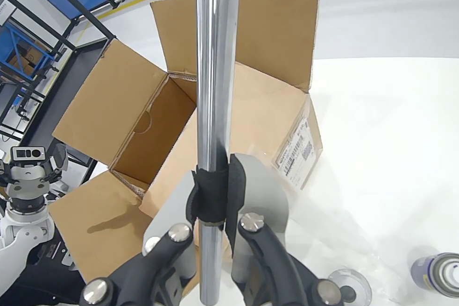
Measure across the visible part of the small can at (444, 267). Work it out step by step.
Real size ≈ 4.1 cm
Endpoints: (444, 252), (444, 296)
Size in the image = 296 − 252 = 44 px
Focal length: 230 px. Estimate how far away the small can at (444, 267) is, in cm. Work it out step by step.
Distance from the camera = focal length × real size ÷ size in the image = 230 × 4.1 ÷ 44 = 21.4 cm
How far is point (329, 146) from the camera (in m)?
0.404
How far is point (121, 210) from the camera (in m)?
0.370
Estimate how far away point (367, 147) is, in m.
0.372
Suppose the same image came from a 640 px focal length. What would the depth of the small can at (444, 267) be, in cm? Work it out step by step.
Distance from the camera = focal length × real size ÷ size in the image = 640 × 4.1 ÷ 44 = 59.6 cm
